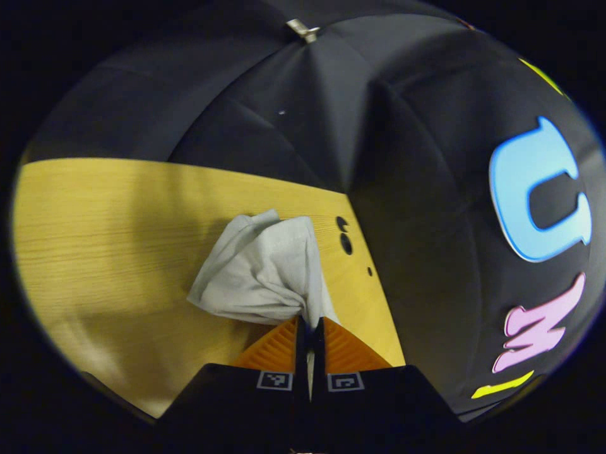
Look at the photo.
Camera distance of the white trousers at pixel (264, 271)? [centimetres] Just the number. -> 15.3
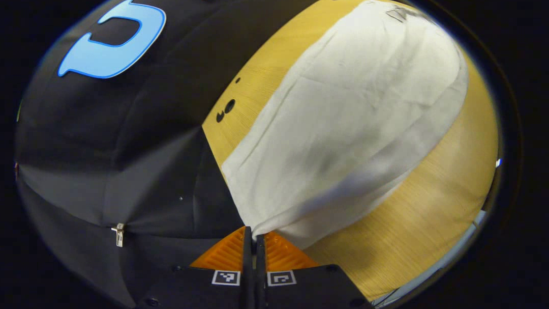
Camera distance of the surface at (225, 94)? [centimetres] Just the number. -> 55.3
